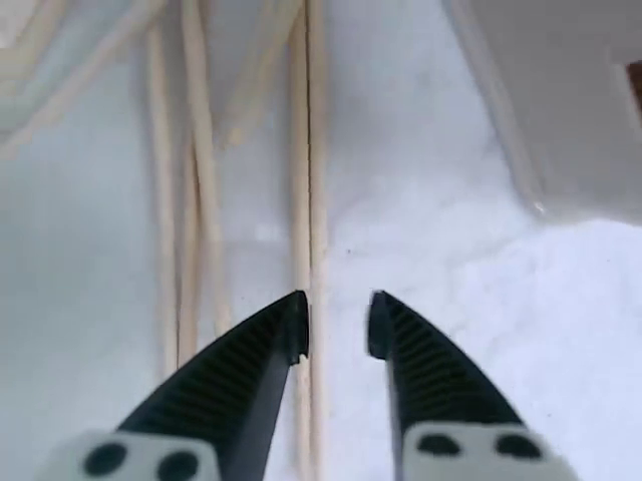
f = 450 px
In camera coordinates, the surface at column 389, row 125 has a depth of 0.158 metres.
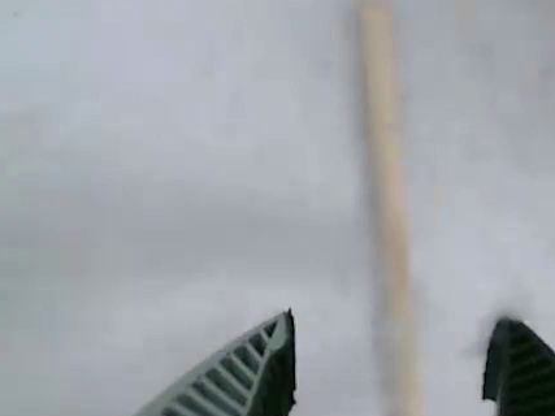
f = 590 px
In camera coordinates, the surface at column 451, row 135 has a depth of 0.135 metres.
